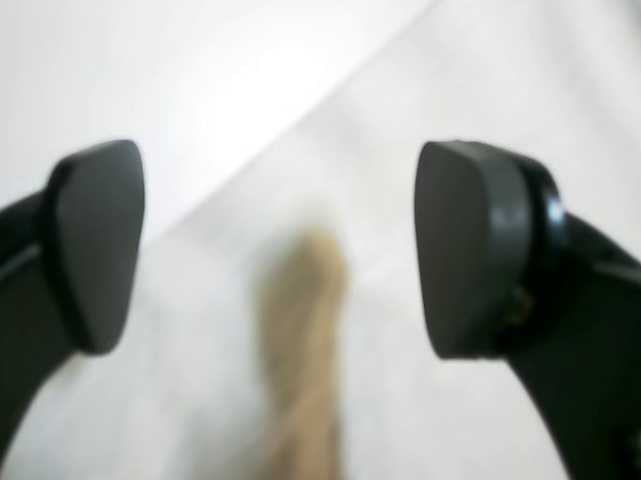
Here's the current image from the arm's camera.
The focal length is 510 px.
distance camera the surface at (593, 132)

9.8 inches

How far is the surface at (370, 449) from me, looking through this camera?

7.9 inches

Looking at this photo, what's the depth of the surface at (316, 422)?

7.7 inches

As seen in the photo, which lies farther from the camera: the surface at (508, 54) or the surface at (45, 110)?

The surface at (508, 54)

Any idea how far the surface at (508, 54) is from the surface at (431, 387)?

6.1 inches

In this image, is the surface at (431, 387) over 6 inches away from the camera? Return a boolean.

True

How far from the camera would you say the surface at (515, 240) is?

3.0 inches

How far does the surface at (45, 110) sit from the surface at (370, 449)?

6.8 inches

